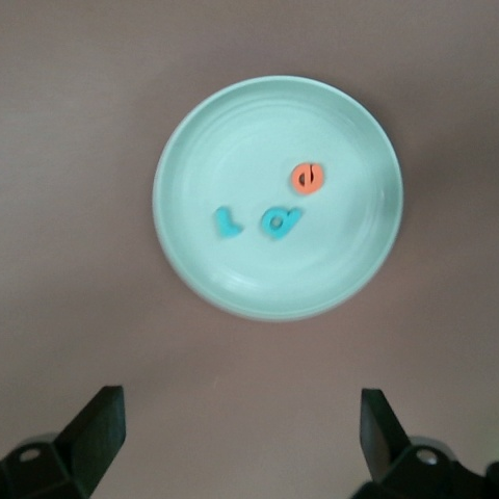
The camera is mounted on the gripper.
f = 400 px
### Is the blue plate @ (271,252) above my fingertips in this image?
Yes

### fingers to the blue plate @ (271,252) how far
About 8.2 in

